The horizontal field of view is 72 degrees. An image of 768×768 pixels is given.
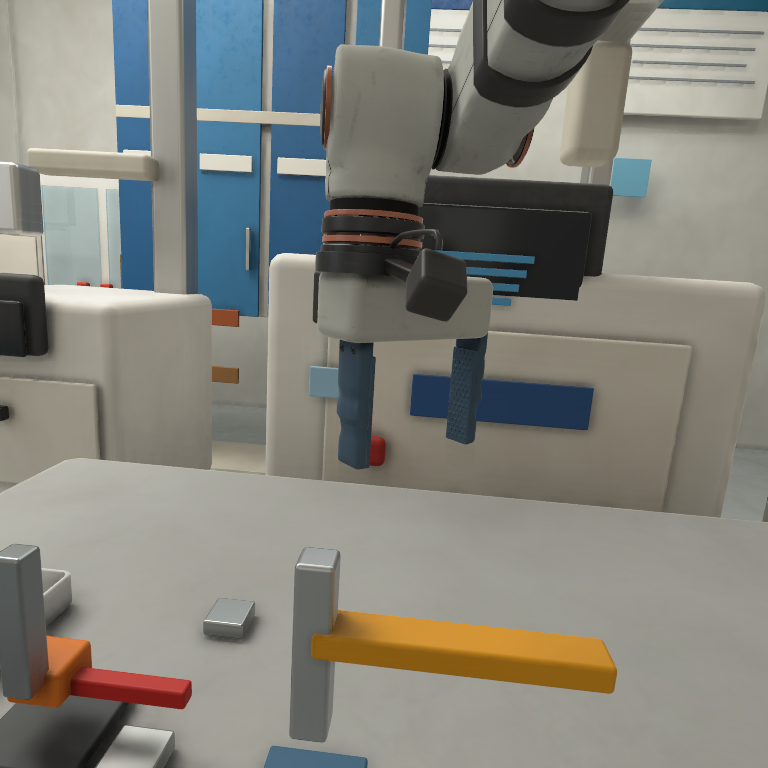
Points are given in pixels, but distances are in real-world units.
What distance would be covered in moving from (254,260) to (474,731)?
2.633 meters

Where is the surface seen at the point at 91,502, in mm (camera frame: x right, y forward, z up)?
(-540, 964, -219)

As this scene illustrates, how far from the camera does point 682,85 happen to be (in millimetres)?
3933

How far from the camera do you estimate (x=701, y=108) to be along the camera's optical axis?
3953mm

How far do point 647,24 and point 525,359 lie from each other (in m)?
3.990

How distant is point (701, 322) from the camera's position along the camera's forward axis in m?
1.280

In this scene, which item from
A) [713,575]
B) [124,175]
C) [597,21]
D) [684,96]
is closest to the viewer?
[597,21]

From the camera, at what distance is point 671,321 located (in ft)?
4.216

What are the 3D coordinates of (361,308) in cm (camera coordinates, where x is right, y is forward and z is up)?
(-1.3, 30.5, 4.4)

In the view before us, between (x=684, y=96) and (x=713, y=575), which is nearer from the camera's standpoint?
(x=713, y=575)

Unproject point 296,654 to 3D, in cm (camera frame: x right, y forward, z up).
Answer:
(-6.5, 38.8, -20.1)

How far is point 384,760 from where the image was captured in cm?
48.9

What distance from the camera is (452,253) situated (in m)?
1.291

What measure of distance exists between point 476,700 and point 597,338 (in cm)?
97.3

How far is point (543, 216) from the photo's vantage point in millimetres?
1262

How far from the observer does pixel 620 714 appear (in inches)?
22.06

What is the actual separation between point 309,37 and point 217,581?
2715 millimetres

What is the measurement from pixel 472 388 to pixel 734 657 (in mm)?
570

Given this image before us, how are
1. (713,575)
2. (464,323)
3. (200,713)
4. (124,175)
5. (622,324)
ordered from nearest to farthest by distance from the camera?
(464,323) → (200,713) → (713,575) → (622,324) → (124,175)

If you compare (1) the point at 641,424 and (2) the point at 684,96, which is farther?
(2) the point at 684,96

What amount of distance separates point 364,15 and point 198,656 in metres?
2.869

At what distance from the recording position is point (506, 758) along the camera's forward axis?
1.639ft

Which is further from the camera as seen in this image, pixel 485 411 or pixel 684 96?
pixel 684 96
